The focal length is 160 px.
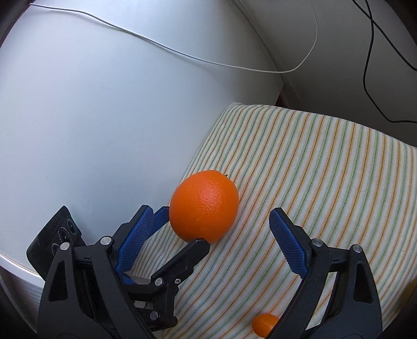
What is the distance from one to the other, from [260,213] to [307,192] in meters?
0.05

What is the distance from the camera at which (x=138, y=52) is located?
0.14 metres

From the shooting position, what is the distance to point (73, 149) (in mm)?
127

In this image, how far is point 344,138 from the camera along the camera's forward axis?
10.7 cm

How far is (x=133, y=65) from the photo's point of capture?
14.3 cm

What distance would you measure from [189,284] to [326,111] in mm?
471

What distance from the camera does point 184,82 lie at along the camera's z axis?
189mm

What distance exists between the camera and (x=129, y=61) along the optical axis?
0.14 meters

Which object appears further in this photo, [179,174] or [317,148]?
[179,174]

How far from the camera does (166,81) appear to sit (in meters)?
0.17

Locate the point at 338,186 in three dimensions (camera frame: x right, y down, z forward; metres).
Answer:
(0.105, 0.017, 0.098)

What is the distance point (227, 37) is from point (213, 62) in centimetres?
6.1

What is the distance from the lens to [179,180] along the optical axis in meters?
0.23

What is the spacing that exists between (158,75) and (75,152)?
0.13 meters

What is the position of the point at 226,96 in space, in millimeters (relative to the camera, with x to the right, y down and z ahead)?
(26, -107, 237)

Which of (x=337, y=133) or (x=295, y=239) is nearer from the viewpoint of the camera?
(x=295, y=239)

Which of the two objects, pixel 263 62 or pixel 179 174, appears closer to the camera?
pixel 179 174
